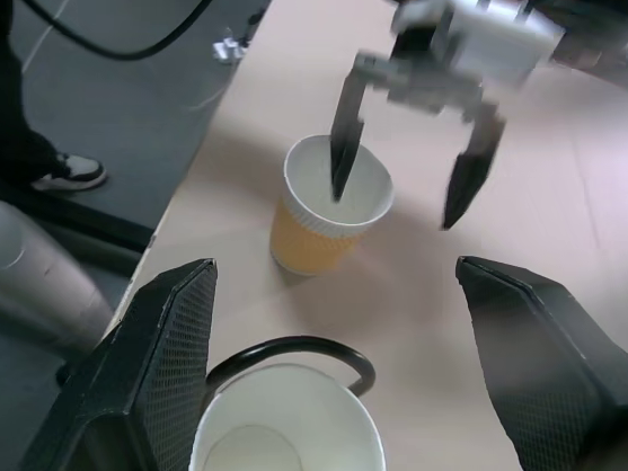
Could you estimate how far the point at (266, 463) is from the camera? Give it in millimetres. 257 millimeters
Which is closer to the camera if you compare the point at (604, 218) and the holder cup at (284, 440)? the holder cup at (284, 440)
How far from the camera would you say the point at (385, 193) is? Give it in millimetres. 278 millimeters
Give me the range from the camera to the point at (515, 12). Give it in millimetres. 178 millimeters
Find the depth of the point at (498, 313). Give it in millimetres. 86 millimeters
